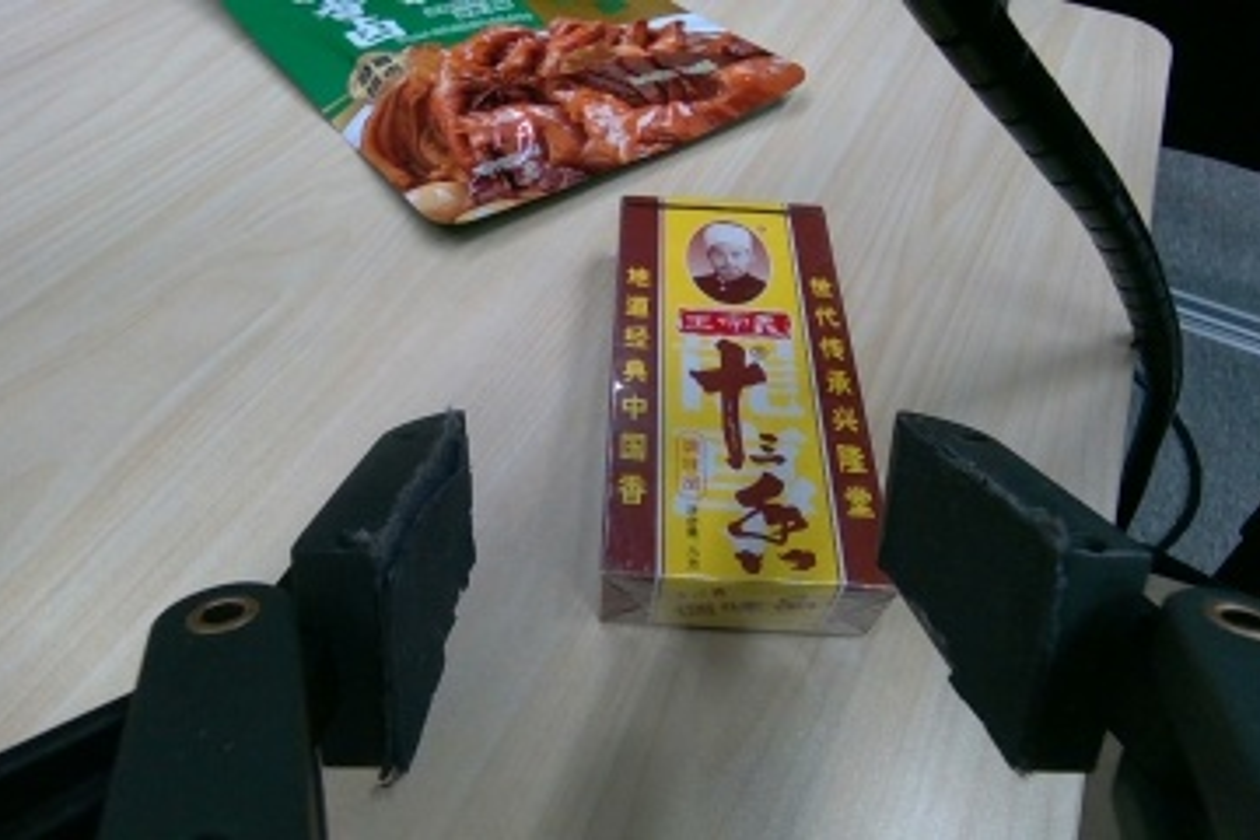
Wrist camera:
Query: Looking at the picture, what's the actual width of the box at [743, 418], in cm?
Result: Width-wise, the box at [743, 418] comes in at 5.7 centimetres.
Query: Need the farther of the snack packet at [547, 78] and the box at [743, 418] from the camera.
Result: Between the snack packet at [547, 78] and the box at [743, 418], the one lying at greater depth is the snack packet.
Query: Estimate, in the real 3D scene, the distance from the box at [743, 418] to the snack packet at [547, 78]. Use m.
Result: A straight line from the box at [743, 418] to the snack packet at [547, 78] would be 0.174 metres long.
